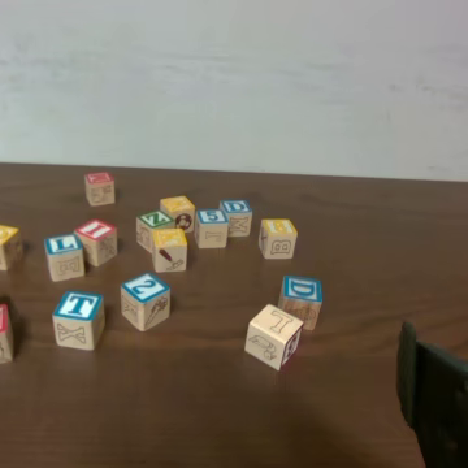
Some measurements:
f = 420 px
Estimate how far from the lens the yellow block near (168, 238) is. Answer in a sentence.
From the viewpoint of this photo, the yellow block near (168, 238) is 40.1 centimetres away.
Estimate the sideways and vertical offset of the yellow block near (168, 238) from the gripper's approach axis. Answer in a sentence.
The sideways and vertical offset from the gripper's axis to the yellow block near (168, 238) is 1.6 centimetres to the left and 10.1 centimetres down.
